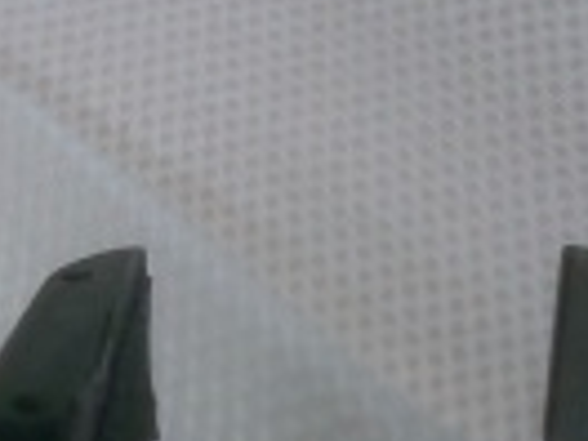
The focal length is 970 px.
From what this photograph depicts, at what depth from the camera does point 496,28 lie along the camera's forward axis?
183 millimetres

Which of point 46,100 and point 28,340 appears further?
point 46,100

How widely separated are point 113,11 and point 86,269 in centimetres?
9.6

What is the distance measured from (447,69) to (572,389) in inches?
3.65

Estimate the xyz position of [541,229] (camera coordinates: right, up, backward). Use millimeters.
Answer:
(43, -2, -170)

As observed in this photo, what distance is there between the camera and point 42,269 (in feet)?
0.542

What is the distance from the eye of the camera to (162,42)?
18.3 centimetres

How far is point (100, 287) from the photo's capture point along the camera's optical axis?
9.4 centimetres

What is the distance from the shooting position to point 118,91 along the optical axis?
179 millimetres

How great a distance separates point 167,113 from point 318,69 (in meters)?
0.029

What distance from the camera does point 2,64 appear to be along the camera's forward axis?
0.181 meters

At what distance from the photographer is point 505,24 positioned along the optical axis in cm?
18.3

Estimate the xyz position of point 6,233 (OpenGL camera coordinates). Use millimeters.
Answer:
(-50, -2, -168)

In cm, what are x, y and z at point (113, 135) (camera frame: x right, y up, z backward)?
(-3.3, 1.5, -17.6)

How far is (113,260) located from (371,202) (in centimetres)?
7.5

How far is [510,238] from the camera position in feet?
0.556

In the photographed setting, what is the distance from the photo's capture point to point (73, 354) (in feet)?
0.265

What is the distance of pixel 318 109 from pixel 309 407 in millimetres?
55

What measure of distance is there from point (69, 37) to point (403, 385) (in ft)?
0.294
